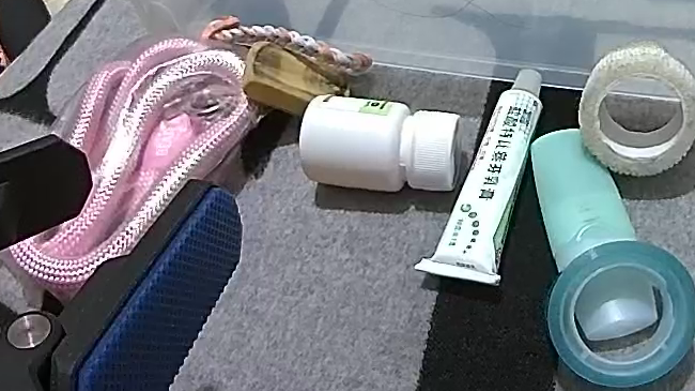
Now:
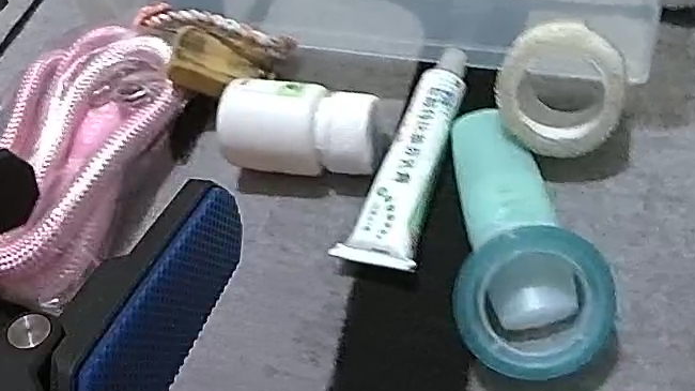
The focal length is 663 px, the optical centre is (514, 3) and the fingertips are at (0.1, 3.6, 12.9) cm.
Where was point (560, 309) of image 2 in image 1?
[640, 321]
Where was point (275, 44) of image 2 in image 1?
[351, 61]
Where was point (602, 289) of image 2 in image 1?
[685, 302]
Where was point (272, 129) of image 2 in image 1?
[355, 146]
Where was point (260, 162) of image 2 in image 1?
[340, 178]
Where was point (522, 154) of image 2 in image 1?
[601, 173]
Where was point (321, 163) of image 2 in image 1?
[404, 179]
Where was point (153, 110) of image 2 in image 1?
[228, 125]
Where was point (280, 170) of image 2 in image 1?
[360, 186]
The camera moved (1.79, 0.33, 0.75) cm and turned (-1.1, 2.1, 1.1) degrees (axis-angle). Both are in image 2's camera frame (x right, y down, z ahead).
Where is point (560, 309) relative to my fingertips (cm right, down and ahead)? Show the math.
Match in image 1: (640, 321)
Lens distortion: too large to triangulate
Depth by eye: about 15.7 cm
Right of the camera: about 1.2 cm
Down from the camera: about 7.9 cm
Offset = (right, down, depth) - fingertips = (1.2, 7.9, 15.7) - (0.1, 3.6, 12.9) = (1.1, 4.3, 2.8) cm
Is that point where the fingertips would close? no
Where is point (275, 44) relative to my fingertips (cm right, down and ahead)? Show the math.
Match in image 1: (351, 61)
Lens distortion: too large to triangulate
Depth by eye: about 23.3 cm
Right of the camera: about -8.8 cm
Down from the camera: about 1.5 cm
Offset = (right, down, depth) - fingertips = (-8.8, 1.5, 23.3) - (0.1, 3.6, 12.9) = (-8.9, -2.1, 10.4) cm
Is that point where the fingertips would close? no
